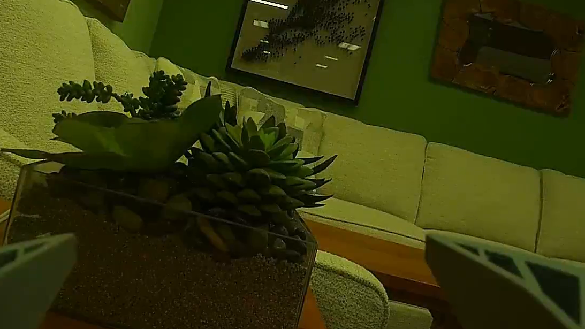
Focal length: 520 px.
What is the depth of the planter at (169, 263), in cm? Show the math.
Physical size ≈ 20.0 cm
Opposite edges: (9, 218), (304, 301)
Size in pixels = √((304 − 9)² + (301 − 218)²) = 306 px
Depth = focal length × physical size / size in pixels = 520 × 20.0 / 306 = 34.0 cm
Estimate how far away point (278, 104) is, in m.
2.491
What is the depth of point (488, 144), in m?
2.952
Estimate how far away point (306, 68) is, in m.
2.948
